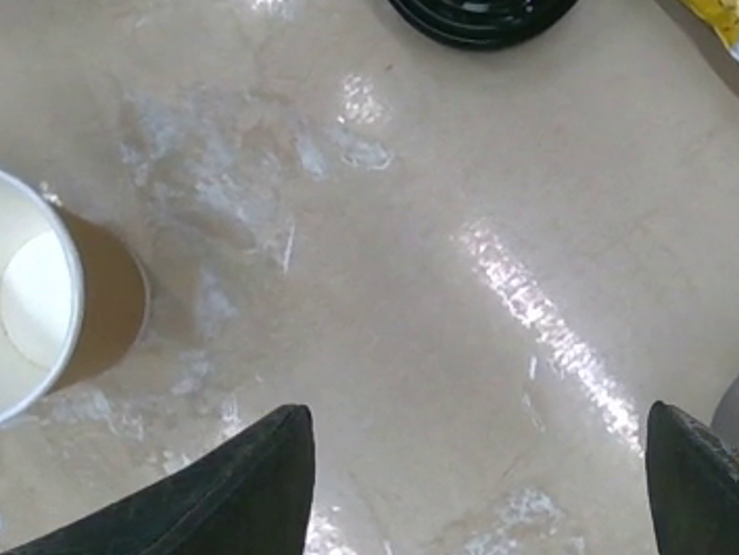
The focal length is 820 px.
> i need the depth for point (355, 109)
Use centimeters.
35.5 cm
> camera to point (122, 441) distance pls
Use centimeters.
36.1 cm
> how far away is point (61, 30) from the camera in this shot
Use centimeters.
37.1 cm
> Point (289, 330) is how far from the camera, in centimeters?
35.4 cm
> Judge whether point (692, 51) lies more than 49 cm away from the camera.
No
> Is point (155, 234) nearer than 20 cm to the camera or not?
No
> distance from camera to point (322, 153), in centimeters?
35.6 cm
